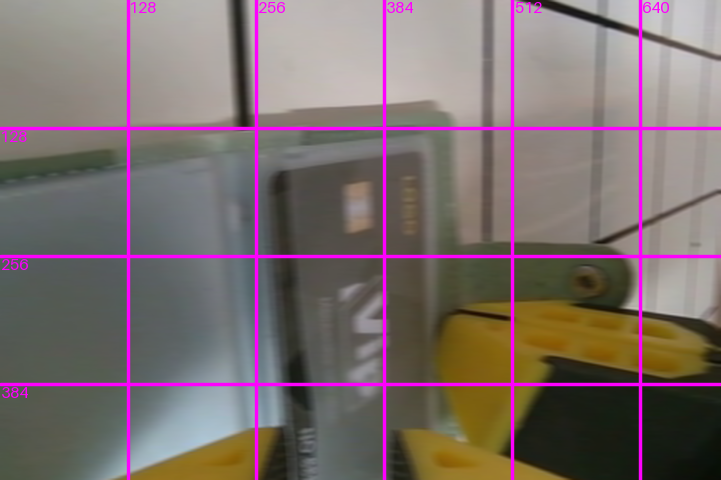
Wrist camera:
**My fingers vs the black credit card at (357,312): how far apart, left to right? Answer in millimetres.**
4 millimeters right

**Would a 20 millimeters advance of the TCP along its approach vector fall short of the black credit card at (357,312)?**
yes

